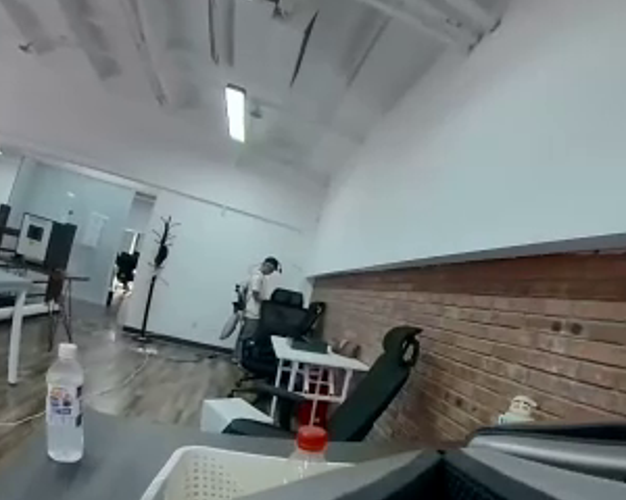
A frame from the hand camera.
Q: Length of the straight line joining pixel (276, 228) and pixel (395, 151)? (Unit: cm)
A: 305.9 cm
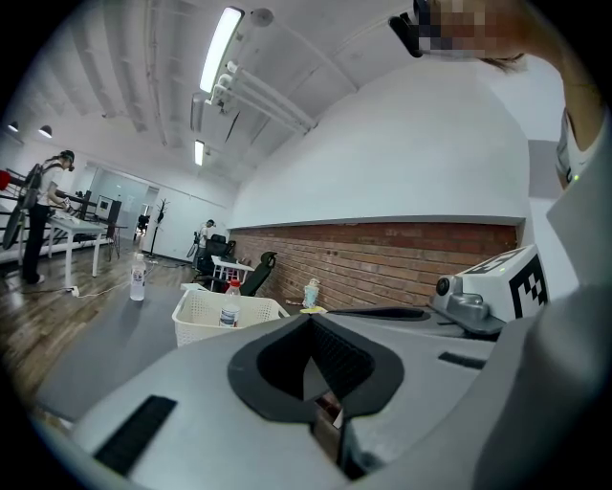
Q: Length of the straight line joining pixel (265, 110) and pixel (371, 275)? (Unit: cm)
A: 216.6 cm
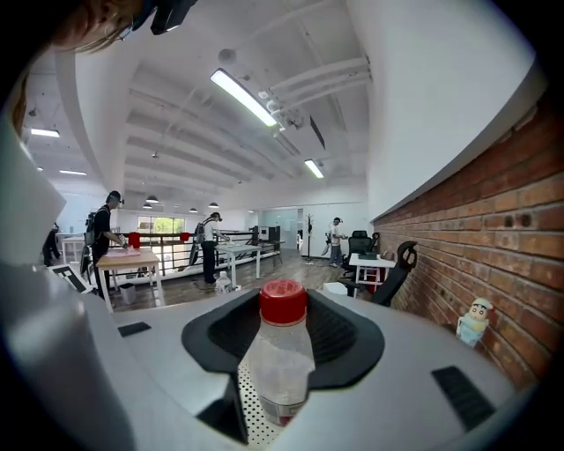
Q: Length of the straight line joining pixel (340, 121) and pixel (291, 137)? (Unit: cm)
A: 104.4 cm
